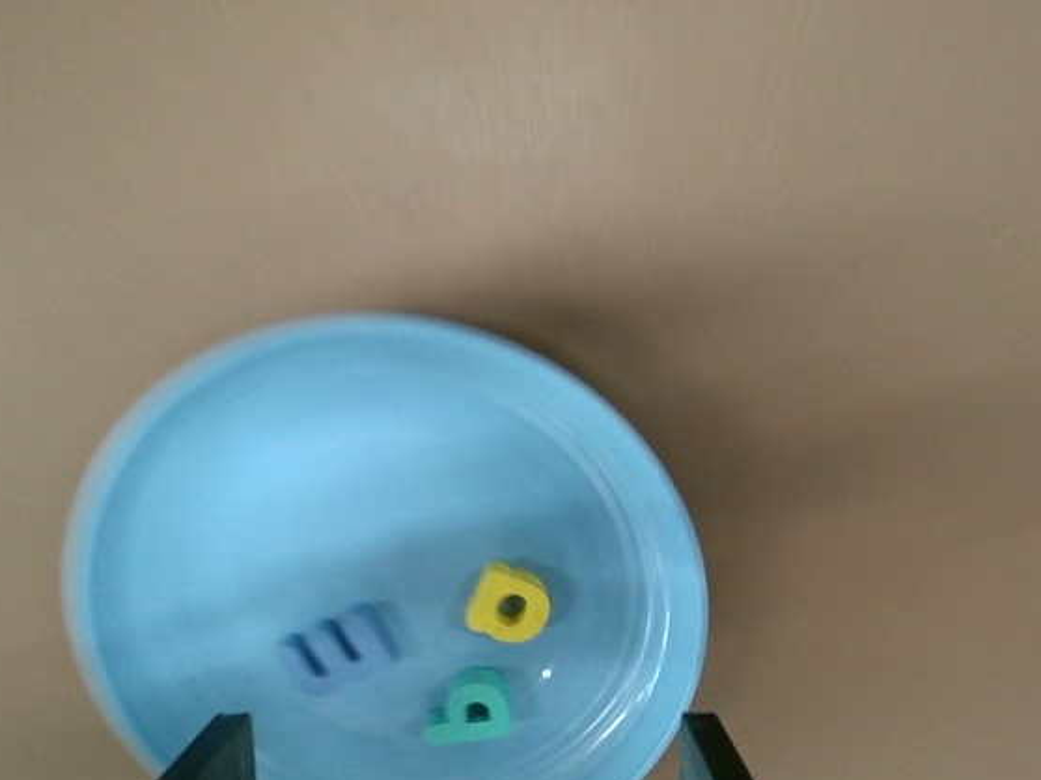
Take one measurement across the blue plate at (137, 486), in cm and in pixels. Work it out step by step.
Physical span ≈ 19.6 cm
Opposite edges: (133, 409), (647, 775)
Span in the image = sqrt((647 - 133)^2 + (775 - 409)^2) = 631 px
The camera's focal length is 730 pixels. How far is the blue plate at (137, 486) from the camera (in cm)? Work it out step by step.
Depth = focal length * physical span / span in the image = 730 * 19.6 / 631 = 22.7 cm
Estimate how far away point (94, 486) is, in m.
0.209
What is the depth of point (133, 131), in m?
0.203
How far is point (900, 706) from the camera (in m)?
0.263
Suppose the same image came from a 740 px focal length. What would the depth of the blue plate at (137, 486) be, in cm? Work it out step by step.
Depth = focal length * physical span / span in the image = 740 * 19.6 / 631 = 23.0 cm
